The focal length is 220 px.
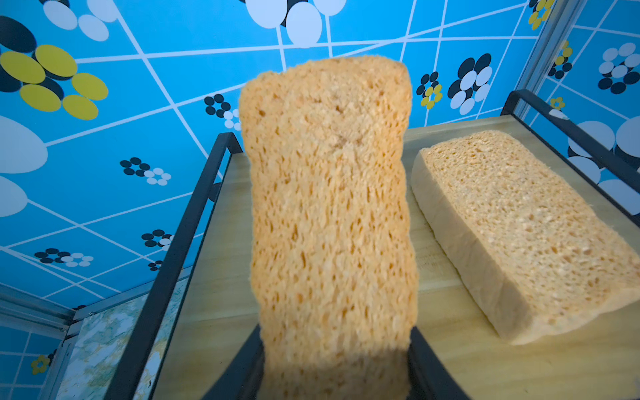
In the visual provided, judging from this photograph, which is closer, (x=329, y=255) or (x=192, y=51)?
(x=329, y=255)

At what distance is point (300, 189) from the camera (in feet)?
0.239

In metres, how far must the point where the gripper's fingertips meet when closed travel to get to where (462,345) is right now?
0.071

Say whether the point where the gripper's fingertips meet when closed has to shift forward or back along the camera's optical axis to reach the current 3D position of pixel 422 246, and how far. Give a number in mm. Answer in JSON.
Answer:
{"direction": "forward", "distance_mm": 54}

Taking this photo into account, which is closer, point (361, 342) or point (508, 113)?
point (361, 342)

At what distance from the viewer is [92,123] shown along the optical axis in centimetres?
32.0

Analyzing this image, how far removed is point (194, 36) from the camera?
302 mm

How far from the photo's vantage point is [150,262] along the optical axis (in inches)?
20.43

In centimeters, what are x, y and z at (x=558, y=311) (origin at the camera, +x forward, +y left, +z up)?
(9.0, -9.0, -4.7)

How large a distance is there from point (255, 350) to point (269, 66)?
37.6cm

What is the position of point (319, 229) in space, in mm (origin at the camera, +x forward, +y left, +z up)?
(71, 5, -13)

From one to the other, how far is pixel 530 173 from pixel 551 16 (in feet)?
1.906

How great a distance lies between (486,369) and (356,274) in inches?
3.64

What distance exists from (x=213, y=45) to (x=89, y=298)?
610 mm

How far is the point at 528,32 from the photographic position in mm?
485

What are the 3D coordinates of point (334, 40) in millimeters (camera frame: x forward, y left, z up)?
(368, 1, 223)

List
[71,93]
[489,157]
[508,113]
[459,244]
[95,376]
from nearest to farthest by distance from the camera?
[459,244] → [489,157] → [508,113] → [71,93] → [95,376]

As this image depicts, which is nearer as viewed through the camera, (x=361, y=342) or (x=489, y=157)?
(x=361, y=342)

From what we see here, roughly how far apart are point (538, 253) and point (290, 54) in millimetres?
379

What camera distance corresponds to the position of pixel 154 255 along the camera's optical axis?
1.671 feet

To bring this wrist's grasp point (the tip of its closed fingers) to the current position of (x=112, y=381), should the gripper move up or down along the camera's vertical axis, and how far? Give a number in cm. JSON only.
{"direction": "down", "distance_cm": 2.7}

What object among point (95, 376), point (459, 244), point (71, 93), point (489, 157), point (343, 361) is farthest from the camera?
point (95, 376)

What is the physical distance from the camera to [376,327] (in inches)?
2.63

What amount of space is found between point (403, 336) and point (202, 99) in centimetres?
40.3

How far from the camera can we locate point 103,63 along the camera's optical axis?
0.939 ft

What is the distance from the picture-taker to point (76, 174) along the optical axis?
35.2 cm

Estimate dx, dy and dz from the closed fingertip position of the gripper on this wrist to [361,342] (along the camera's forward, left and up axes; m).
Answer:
(-0.029, -0.009, 0.008)
